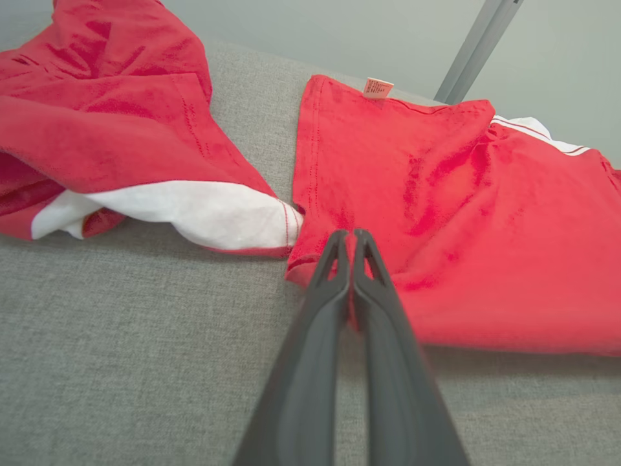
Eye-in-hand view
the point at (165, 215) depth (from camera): 14.9 centimeters.
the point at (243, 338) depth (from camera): 16.0 centimeters.
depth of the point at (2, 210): 14.6 centimeters.
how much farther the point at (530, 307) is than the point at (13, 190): 4.4 centimeters.
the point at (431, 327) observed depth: 15.7 centimeters.
